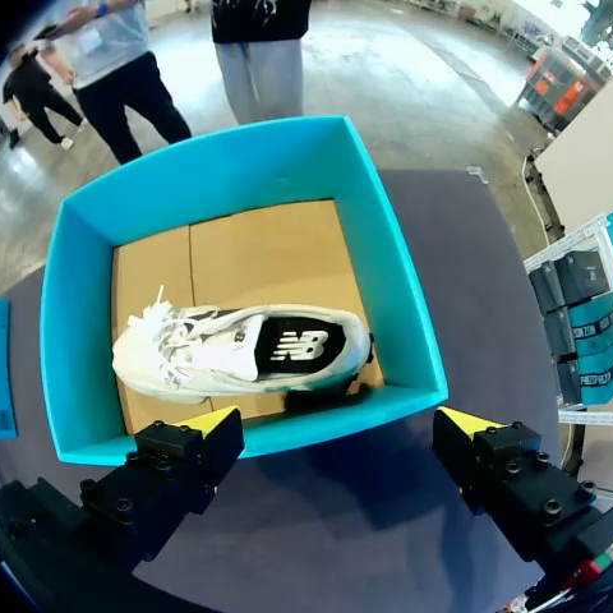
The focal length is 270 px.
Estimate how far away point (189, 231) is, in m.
0.323
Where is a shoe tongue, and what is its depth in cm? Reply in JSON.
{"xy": [226, 351], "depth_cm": 19.7}
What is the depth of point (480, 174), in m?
0.439
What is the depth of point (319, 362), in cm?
21.0
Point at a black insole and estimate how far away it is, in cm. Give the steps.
Location: (294, 345)
Opposite edges: (299, 317), (299, 373)
Size in the image = 373 - 317 = 56 px
Physical size: about 4.4 cm
Distance from the camera = focal length * physical size / size in the image = 270 * 4.4 / 56 = 21.2 cm
